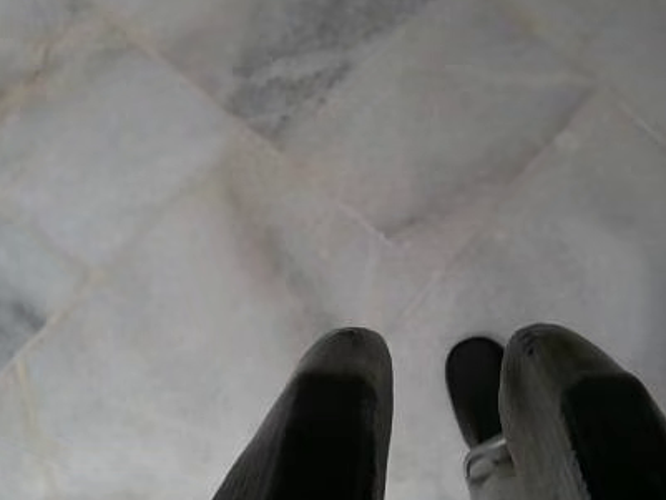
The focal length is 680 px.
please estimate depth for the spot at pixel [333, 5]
around 74 centimetres
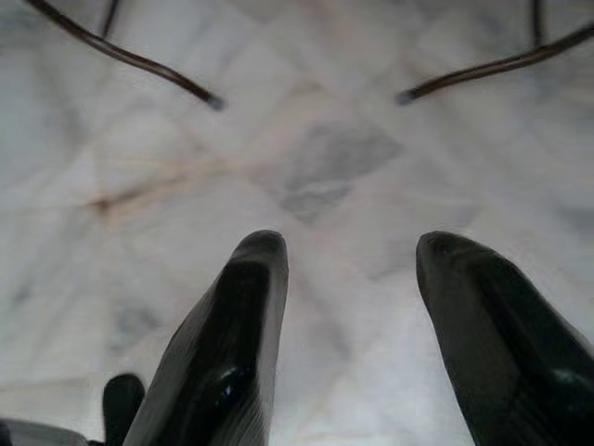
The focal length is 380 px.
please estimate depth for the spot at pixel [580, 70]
around 84 centimetres
